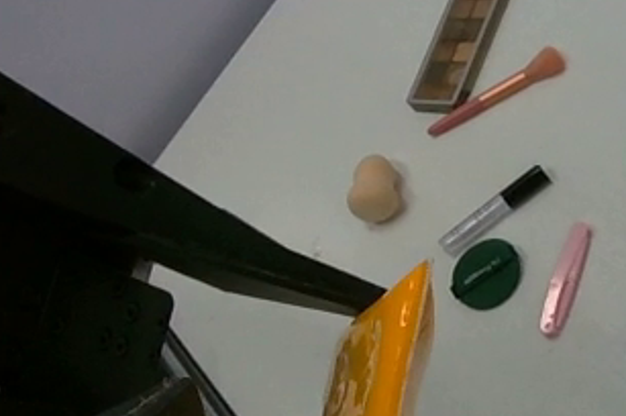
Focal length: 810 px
In this image, is the sponge at x=374, y=190 narrower than 8 centimeters? Reply YES or NO.
=> YES
